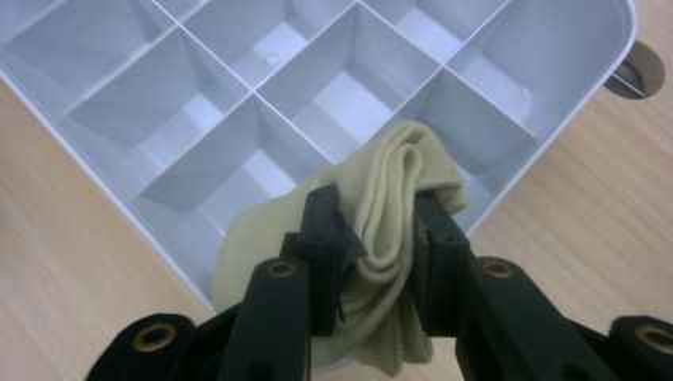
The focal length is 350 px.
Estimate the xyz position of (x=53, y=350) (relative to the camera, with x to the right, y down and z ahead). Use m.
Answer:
(-0.168, 0.095, 0.204)

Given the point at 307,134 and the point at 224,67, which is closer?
the point at 224,67

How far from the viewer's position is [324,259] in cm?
7.1

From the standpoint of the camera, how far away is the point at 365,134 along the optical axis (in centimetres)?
22.7

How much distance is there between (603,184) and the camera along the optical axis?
21.9 centimetres

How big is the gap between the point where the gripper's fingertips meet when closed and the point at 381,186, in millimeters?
27

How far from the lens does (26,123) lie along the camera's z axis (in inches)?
9.43

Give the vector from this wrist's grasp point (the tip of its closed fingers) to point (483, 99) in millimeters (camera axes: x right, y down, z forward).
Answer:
(66, -53, 62)

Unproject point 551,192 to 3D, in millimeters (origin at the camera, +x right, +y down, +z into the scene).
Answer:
(137, 2, 219)

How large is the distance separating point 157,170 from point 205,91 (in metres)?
0.063

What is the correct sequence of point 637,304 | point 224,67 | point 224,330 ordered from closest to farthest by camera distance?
point 224,330
point 224,67
point 637,304

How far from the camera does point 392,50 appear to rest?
0.196 meters

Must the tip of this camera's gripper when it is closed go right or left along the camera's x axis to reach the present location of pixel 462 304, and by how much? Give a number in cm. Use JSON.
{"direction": "right", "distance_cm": 1.7}

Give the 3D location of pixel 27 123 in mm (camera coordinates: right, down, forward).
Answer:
(-215, -47, 239)

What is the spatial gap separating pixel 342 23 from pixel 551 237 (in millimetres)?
180

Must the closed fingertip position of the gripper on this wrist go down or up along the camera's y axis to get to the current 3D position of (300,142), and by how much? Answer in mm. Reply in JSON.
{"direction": "up", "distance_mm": 32}

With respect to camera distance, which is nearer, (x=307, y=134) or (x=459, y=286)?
(x=459, y=286)

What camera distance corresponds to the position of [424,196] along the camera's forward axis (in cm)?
9.4

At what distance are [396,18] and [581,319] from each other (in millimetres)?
227

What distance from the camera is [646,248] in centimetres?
20.9

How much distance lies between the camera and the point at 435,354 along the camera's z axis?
19.9 cm

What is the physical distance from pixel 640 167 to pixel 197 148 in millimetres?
271

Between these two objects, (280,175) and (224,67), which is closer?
(224,67)

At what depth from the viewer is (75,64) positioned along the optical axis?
0.736 ft

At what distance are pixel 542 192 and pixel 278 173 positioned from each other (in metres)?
0.169

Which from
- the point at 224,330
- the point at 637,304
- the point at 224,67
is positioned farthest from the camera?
the point at 637,304

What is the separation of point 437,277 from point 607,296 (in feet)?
0.645
